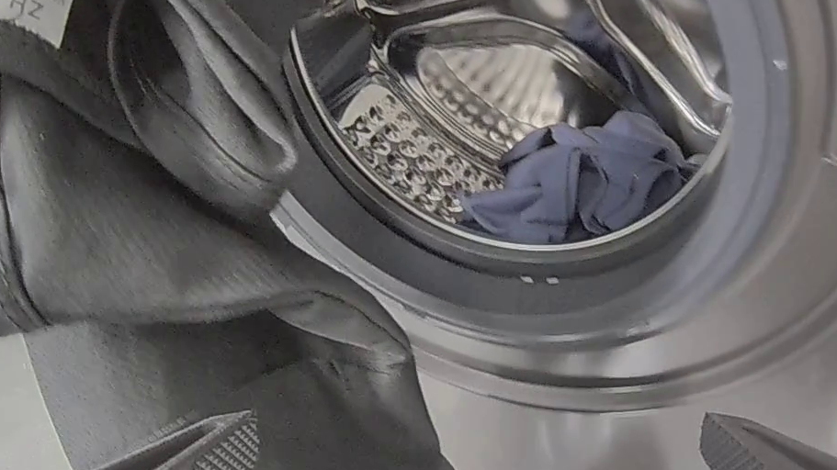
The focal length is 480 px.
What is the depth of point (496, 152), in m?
0.556
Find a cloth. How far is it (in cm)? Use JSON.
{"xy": [574, 187], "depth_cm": 34.4}
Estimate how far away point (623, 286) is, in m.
0.259
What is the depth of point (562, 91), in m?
0.523
